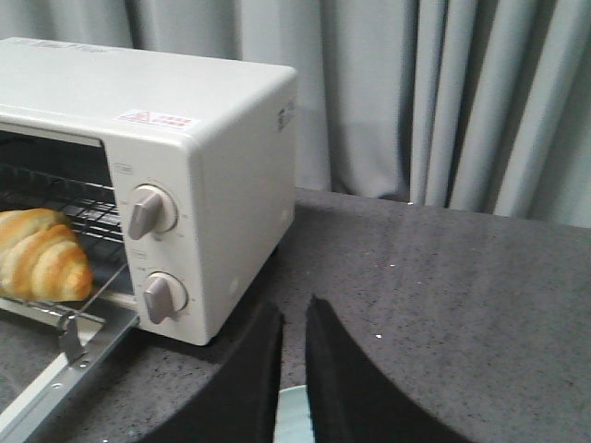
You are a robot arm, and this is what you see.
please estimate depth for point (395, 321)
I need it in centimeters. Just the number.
43.0
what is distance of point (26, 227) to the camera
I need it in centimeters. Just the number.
34.1
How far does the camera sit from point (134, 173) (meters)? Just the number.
0.300
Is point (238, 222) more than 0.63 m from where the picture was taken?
no
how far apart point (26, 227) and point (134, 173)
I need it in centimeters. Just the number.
10.9
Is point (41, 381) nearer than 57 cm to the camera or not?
yes
